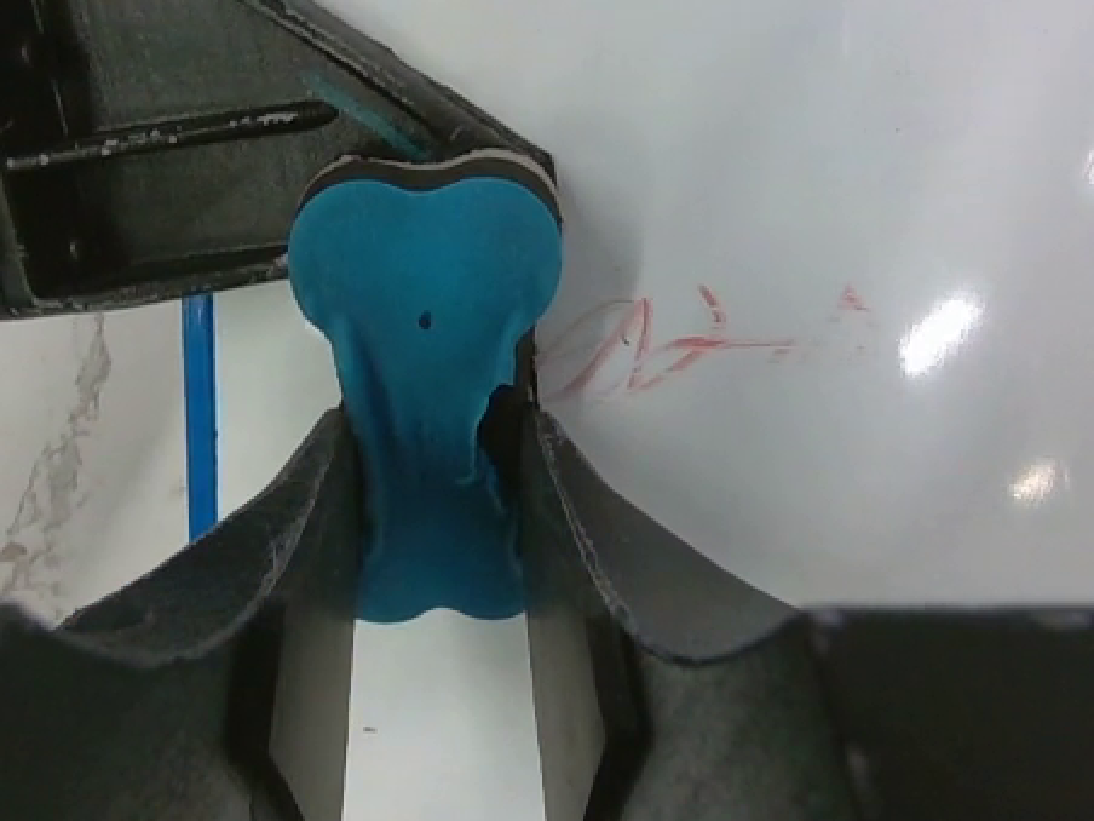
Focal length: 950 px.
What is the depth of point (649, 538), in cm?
9.4
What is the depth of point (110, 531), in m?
0.28
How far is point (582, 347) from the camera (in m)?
0.15
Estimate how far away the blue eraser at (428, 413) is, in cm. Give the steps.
True span ≈ 6.3 cm
Edge pixels: (422, 164), (433, 607)
Apparent span = √((433 - 422)² + (607 - 164)²) = 443 px
Distance = focal length × true span / apparent span = 950 × 6.3 / 443 = 13.5 cm
